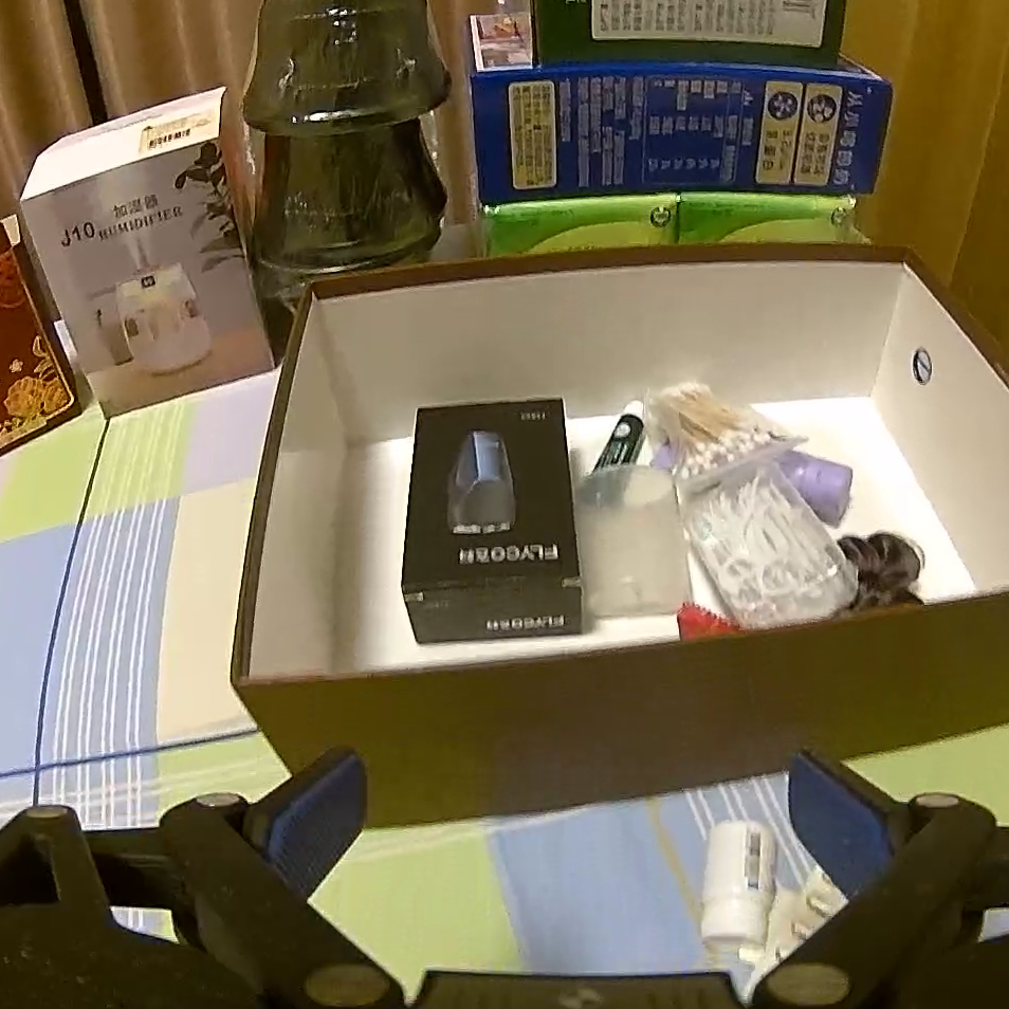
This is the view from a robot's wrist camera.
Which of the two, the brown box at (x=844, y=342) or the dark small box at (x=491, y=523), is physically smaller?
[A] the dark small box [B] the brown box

A

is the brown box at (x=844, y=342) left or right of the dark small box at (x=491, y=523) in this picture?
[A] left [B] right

B

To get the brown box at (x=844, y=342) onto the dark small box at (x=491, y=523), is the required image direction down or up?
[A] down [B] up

A

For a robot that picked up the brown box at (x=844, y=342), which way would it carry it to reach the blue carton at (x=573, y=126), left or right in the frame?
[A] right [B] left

B

